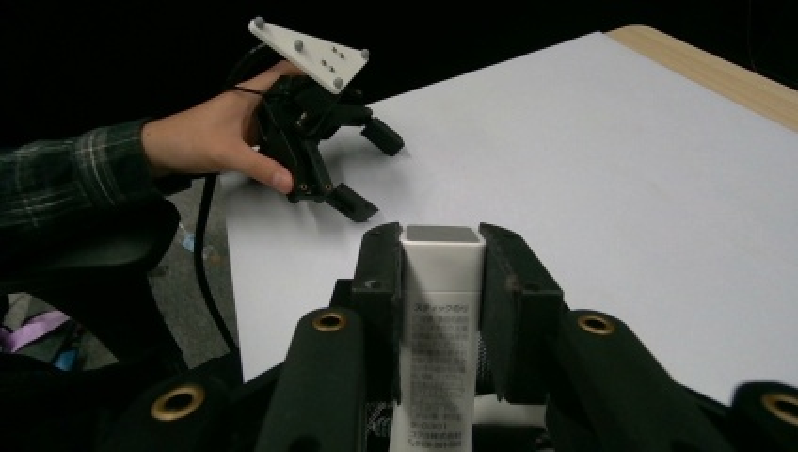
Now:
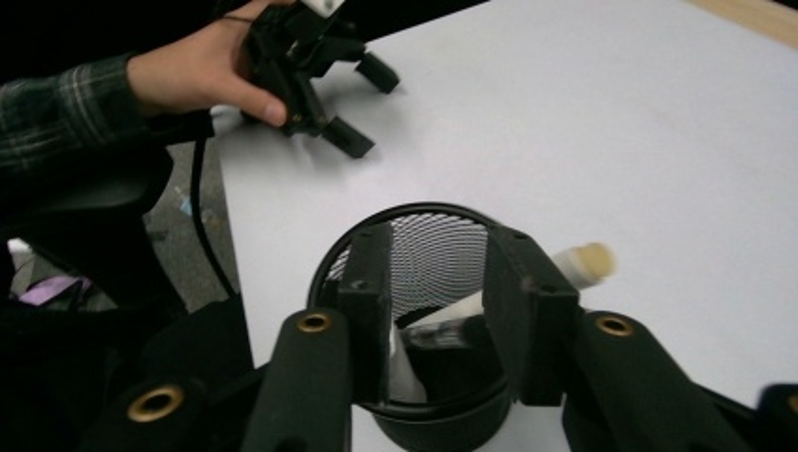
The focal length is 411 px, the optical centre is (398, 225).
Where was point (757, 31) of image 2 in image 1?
[746, 106]
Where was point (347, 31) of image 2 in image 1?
[354, 97]
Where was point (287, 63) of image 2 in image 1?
[295, 132]
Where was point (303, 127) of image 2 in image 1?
[309, 194]
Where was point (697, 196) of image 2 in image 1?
[695, 274]
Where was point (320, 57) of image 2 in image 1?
[328, 124]
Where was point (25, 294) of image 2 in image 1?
[18, 330]
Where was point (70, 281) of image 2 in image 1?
[65, 317]
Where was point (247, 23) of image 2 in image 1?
[258, 94]
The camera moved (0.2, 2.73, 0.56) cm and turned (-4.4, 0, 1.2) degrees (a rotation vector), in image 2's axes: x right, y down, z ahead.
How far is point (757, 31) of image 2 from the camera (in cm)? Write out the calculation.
Same point in image 1: (746, 106)
Lens distortion: small
Corrected for the turn = (746, 106) rotated by (4.4, 0, -1.2) degrees = (752, 63)
Shift in y = 63 - 31 = 32 px
Pixels from centre = 63 - 225 = -162 px
Depth = (focal length * move down - pixels from centre * move ahead) / shift = (411 * 2.73 - (-162) * 0.56) / 32 = (1122.03 - (-90.72)) / 32 = 1212.75 / 32 = 37.9 cm
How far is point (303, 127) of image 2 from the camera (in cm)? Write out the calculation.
Same point in image 1: (309, 194)
Lens distortion: small
Corrected for the turn = (309, 194) rotated by (4.4, 0, -1.2) degrees = (307, 164)
Shift in y = 164 - 127 = 37 px
Pixels from centre = 164 - 225 = -61 px
Depth = (focal length * move down - pixels from centre * move ahead) / shift = (411 * 2.73 - (-61) * 0.56) / 37 = (1122.03 - (-34.16)) / 37 = 1156.19 / 37 = 31.2 cm
